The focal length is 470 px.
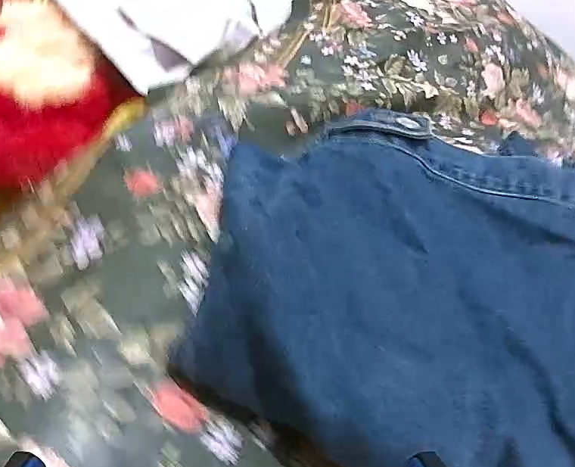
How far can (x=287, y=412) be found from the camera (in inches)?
6.62

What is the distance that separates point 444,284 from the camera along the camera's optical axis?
9.58 inches

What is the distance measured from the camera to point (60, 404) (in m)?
0.143

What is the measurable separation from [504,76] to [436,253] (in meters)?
0.400

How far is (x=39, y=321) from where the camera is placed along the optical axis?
0.166m

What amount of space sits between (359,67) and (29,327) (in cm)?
38.0

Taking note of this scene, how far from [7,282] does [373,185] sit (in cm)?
20.3

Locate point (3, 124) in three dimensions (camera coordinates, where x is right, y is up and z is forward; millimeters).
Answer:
(-218, 98, 314)

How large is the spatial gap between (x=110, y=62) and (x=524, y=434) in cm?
42.0

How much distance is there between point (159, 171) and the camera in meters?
0.250

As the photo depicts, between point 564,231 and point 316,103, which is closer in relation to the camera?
point 564,231

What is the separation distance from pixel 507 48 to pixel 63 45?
52.4 centimetres

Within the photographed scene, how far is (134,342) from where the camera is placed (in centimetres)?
17.0

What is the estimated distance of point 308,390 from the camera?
16.6cm

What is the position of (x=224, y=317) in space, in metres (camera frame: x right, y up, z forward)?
(-0.025, -0.033, 0.182)

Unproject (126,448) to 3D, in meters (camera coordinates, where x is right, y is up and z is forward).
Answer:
(-0.056, -0.074, 0.143)

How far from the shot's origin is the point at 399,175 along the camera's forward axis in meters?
0.275

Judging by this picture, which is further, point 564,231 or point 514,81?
point 514,81

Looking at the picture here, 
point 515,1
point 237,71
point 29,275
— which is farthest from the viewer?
point 515,1

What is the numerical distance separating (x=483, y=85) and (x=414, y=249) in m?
0.360

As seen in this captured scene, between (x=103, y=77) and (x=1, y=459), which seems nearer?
(x=1, y=459)

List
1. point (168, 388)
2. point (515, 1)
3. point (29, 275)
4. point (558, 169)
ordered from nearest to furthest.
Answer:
point (168, 388)
point (29, 275)
point (558, 169)
point (515, 1)

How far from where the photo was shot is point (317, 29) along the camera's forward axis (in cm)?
46.3
